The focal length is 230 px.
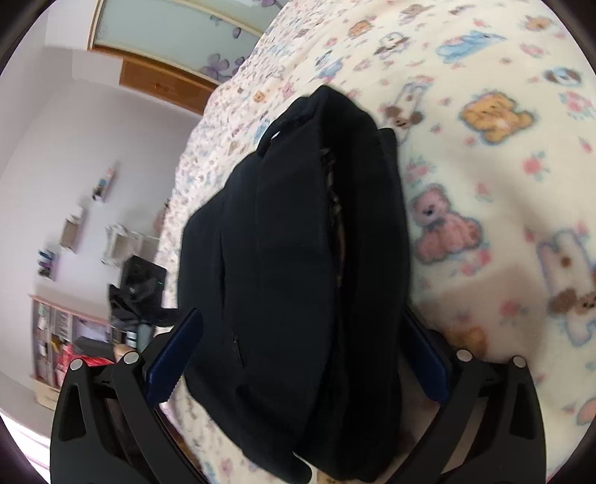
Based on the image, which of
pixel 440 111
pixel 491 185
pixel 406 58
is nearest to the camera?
pixel 491 185

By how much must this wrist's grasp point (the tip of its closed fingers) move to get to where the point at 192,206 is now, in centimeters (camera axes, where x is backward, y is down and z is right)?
(-48.7, -13.9, -31.0)

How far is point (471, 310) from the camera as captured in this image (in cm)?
6.8

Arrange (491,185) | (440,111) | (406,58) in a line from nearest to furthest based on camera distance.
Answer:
(491,185) → (440,111) → (406,58)

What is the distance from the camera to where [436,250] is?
87 millimetres

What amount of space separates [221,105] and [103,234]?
210.0 cm

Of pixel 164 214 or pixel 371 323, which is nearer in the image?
pixel 371 323

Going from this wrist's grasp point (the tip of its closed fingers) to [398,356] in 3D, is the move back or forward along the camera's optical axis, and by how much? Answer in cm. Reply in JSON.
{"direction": "back", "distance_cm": 4.1}

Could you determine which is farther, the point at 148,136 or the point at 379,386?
the point at 148,136

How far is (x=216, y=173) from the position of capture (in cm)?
46.3

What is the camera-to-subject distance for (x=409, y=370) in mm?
82

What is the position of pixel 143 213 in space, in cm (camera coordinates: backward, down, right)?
(-215.8, -31.2, -173.9)

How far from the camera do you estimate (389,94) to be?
0.418 ft

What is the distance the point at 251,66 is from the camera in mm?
700

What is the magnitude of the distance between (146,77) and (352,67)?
132.57 inches

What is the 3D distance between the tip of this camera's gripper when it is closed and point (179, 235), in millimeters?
654

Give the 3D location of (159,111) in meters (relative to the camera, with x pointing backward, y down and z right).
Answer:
(-2.418, -1.820, -1.936)

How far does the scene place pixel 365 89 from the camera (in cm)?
14.8

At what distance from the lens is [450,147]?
0.088 metres

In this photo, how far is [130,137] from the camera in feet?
6.949

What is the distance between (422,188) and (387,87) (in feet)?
0.298

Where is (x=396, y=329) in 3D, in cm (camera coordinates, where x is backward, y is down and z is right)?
(-8.5, 3.7, 4.1)

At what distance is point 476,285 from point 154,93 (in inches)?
144.85

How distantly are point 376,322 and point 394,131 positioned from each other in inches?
4.20

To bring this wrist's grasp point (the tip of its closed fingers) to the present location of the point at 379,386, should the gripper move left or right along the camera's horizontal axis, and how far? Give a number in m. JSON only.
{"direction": "right", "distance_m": 0.034}

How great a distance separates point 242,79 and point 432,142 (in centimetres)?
89.6

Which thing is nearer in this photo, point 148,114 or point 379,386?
point 379,386
